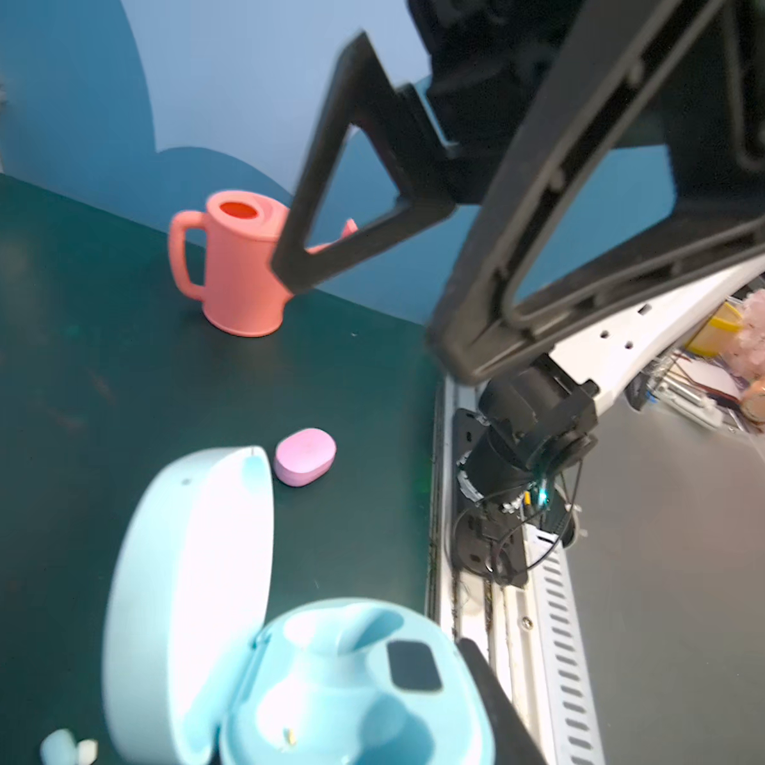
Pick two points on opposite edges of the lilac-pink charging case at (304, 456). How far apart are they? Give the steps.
Real size ~ 4.3 cm
Endpoints: (290, 435), (318, 477)
Apparent size = sqrt((318 - 290)**2 + (477 - 435)**2) = 50 px
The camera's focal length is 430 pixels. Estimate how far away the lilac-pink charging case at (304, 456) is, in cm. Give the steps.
Distance = focal length * real size / apparent size = 430 * 4.3 / 50 = 37.0 cm
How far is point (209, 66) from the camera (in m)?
0.482
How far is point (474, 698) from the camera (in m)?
0.074
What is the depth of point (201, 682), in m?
0.079
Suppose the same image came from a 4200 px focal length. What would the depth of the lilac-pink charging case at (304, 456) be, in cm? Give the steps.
Distance = focal length * real size / apparent size = 4200 * 4.3 / 50 = 361.2 cm
